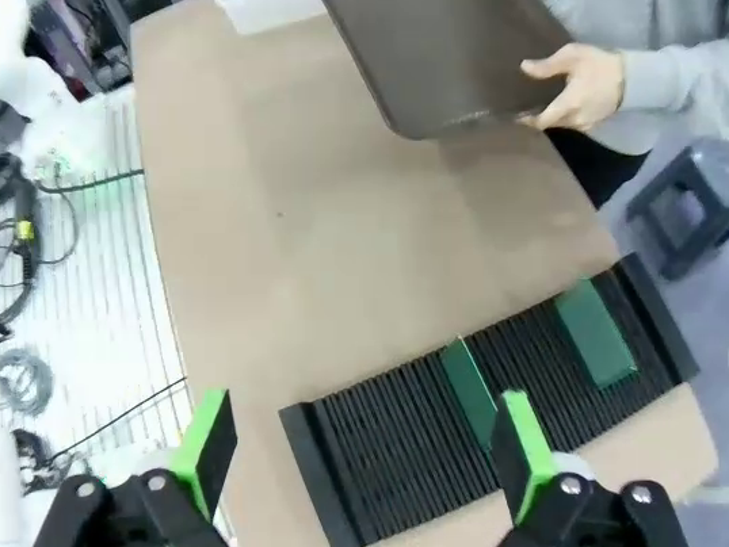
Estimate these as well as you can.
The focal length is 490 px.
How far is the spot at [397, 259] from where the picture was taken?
It's 0.625 m away.
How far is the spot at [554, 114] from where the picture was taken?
It's 0.459 m away.
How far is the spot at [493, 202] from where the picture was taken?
It's 0.643 m away.
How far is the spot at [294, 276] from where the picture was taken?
It's 0.628 m away.
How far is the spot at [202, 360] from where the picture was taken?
It's 0.596 m away.
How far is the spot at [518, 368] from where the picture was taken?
It's 0.541 m away.
